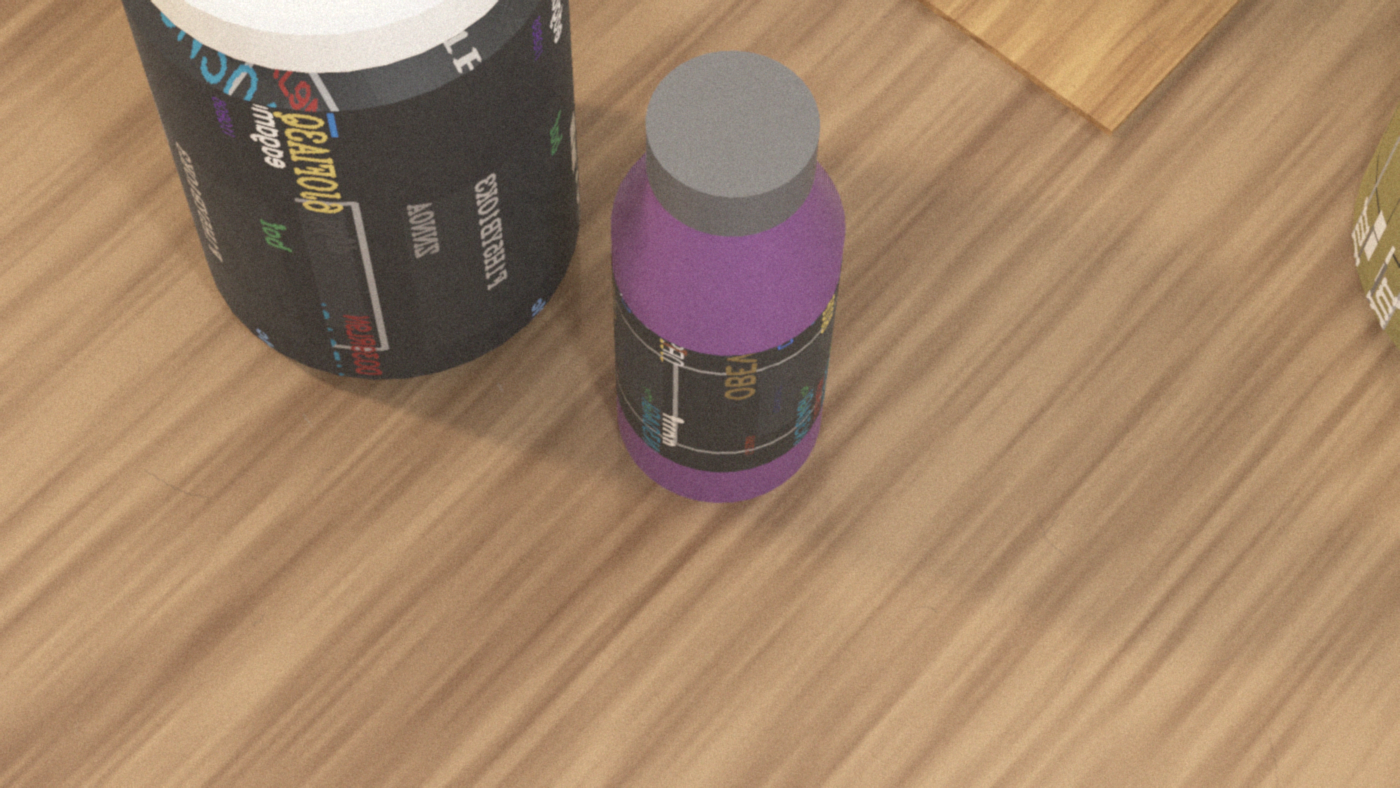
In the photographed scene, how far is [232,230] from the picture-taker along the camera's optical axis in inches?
18.75

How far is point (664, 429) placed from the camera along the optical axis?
486mm

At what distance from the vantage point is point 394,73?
0.424 m

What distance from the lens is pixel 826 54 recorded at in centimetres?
56.1

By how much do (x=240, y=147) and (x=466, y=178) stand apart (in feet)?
0.139

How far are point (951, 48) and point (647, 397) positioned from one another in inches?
5.26

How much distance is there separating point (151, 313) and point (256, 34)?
131mm

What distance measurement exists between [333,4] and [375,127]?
2.8 cm

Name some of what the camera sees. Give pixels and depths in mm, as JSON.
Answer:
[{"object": "bottle", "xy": [725, 280], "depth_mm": 434}]

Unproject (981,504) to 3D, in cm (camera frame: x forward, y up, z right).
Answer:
(51.0, -2.3, 5.8)

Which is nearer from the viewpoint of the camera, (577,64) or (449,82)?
(449,82)

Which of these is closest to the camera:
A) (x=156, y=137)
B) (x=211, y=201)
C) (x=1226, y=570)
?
(x=211, y=201)

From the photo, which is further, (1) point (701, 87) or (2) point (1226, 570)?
(2) point (1226, 570)

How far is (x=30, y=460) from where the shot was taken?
512 mm

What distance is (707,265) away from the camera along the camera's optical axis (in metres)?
0.433

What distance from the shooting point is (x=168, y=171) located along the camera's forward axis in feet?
1.785

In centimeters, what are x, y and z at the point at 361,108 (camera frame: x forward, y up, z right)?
(42.5, 4.9, -5.9)

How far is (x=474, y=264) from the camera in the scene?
1.589ft
